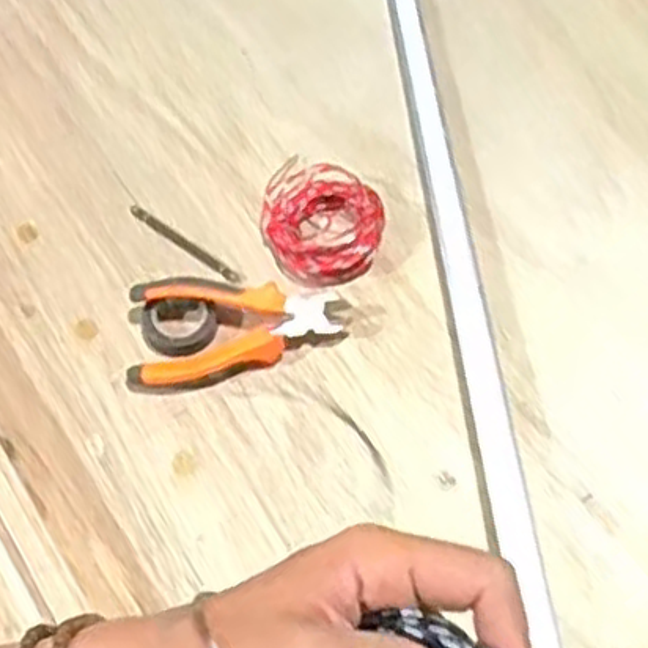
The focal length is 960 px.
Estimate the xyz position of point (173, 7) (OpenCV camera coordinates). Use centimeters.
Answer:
(-13.8, -29.2, 87.9)

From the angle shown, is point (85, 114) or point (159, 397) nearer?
point (159, 397)

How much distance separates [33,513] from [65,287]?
18.7 cm

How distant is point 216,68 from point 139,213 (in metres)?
0.177

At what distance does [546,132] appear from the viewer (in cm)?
79.5

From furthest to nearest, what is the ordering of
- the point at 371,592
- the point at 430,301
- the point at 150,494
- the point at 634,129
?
1. the point at 634,129
2. the point at 430,301
3. the point at 150,494
4. the point at 371,592

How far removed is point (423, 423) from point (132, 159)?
0.332 m

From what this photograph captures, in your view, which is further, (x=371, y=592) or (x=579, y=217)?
(x=579, y=217)

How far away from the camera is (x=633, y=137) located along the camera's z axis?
2.616 ft

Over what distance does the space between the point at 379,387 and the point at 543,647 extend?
20.2cm

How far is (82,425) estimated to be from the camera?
2.181 ft

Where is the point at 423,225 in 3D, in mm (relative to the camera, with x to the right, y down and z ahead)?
(77, -76, 740)

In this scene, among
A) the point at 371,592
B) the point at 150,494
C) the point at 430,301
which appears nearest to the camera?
the point at 371,592

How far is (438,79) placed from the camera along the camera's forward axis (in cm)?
80.5

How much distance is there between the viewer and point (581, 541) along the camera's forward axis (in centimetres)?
62.8

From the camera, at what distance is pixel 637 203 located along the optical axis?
0.769 meters

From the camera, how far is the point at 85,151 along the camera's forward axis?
0.798m

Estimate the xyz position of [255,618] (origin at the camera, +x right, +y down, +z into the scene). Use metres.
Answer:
(-0.020, 0.088, 0.288)

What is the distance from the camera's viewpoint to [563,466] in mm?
652

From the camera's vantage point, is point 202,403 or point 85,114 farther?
point 85,114

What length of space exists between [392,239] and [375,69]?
170mm

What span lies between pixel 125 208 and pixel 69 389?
6.50 inches

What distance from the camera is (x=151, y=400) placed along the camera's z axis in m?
0.671
